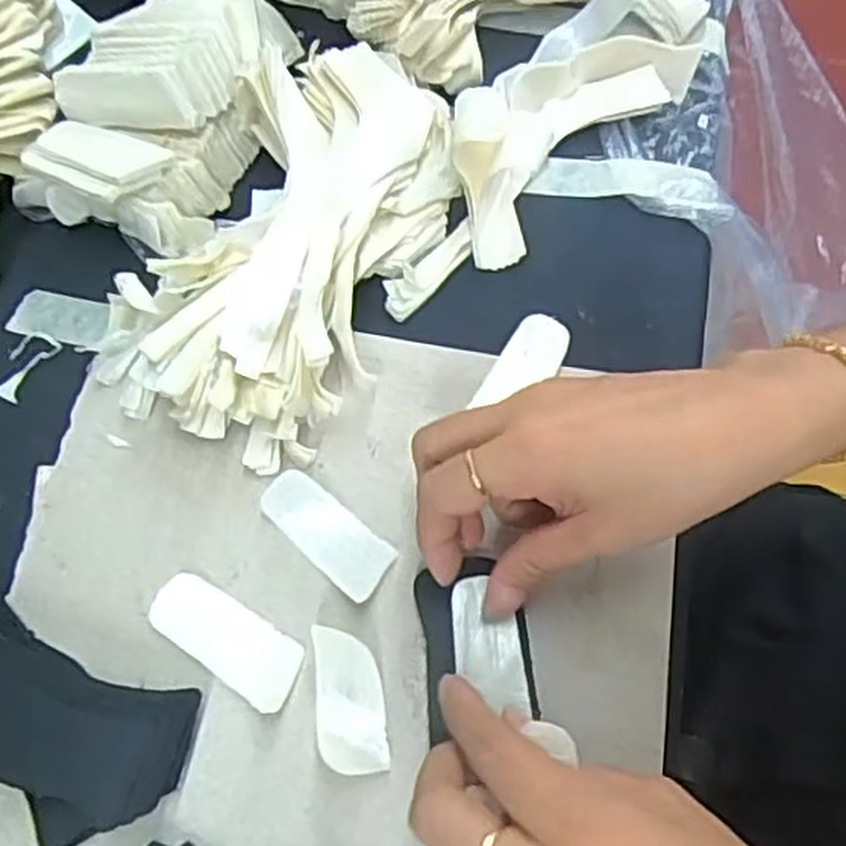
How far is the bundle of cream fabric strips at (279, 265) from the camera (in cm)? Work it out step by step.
Endpoints: (367, 47), (129, 417)
Physical size: about 20.4 cm
Apparent size = sqrt((367 - 129)^2 + (417 - 47)^2) = 440 px
Focal length: about 850 px
Distance from the camera = focal length * physical size / apparent size = 850 * 20.4 / 440 = 39.4 cm
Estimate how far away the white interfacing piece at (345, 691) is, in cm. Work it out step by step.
Endpoints: (340, 631), (356, 777)
Physical size: about 5.7 cm
Apparent size = sqrt((356 - 340)^2 + (777 - 631)^2) = 147 px
Distance from the camera = focal length * physical size / apparent size = 850 * 5.7 / 147 = 33.0 cm
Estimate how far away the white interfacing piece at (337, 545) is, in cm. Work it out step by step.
Endpoints: (268, 485), (381, 581)
Physical size: about 6.2 cm
Apparent size = sqrt((381 - 268)^2 + (581 - 485)^2) = 148 px
Distance from the camera = focal length * physical size / apparent size = 850 * 6.2 / 148 = 35.6 cm
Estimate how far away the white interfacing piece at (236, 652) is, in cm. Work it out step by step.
Endpoints: (156, 593), (293, 686)
Physical size: about 6.6 cm
Apparent size = sqrt((293 - 156)^2 + (686 - 593)^2) = 166 px
Distance from the camera = focal length * physical size / apparent size = 850 * 6.6 / 166 = 33.8 cm
